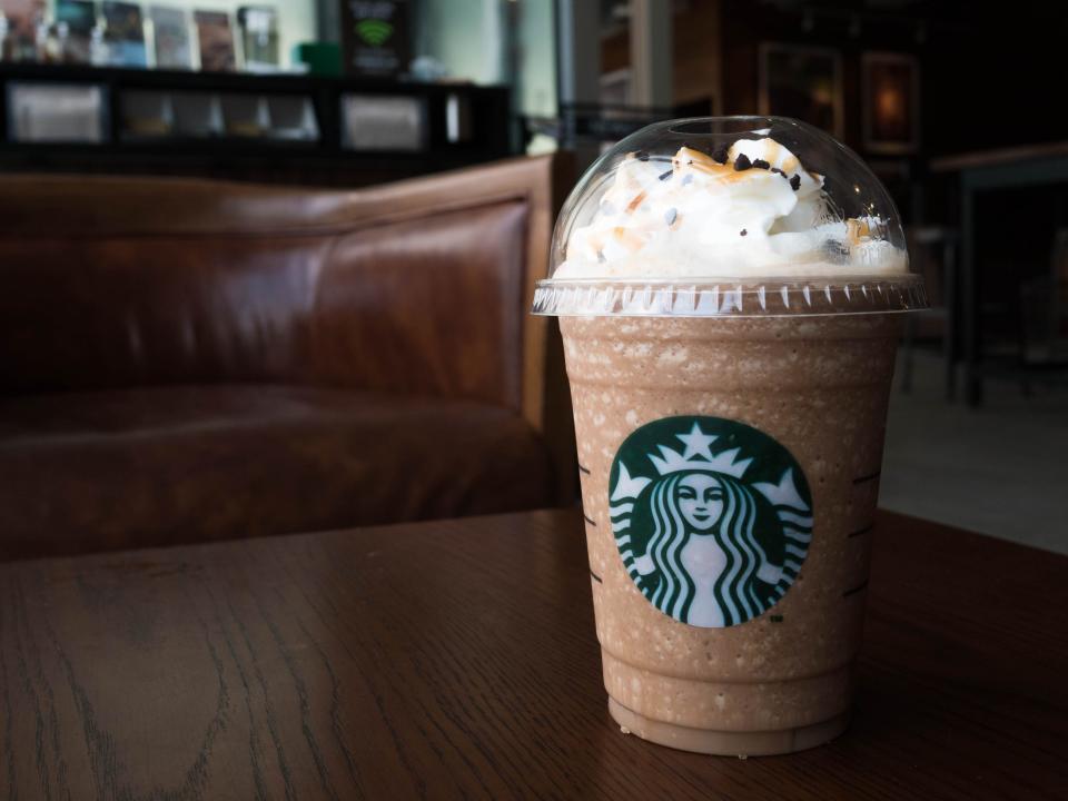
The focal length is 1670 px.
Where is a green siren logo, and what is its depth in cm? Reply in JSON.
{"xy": [709, 517], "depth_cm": 42.7}
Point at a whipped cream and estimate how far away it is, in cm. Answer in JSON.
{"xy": [723, 221], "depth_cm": 42.4}
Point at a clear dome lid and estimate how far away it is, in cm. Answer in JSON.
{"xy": [728, 227], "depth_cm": 42.3}
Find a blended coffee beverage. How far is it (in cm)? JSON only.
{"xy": [731, 421], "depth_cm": 42.3}
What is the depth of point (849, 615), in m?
0.444
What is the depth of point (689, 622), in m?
0.436
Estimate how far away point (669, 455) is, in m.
0.430
